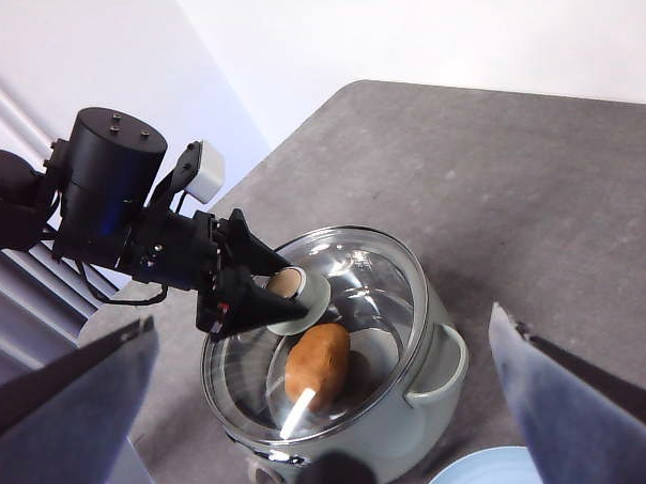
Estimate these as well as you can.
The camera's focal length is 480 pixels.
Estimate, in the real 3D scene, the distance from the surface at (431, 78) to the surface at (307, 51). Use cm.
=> 36.7 cm
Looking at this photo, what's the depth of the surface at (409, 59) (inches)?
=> 36.2 in
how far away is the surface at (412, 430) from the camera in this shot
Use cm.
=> 42.1 cm
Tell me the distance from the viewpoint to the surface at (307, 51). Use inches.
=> 45.2 in
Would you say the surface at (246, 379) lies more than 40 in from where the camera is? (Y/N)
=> N
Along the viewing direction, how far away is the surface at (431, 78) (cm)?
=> 91.2 cm
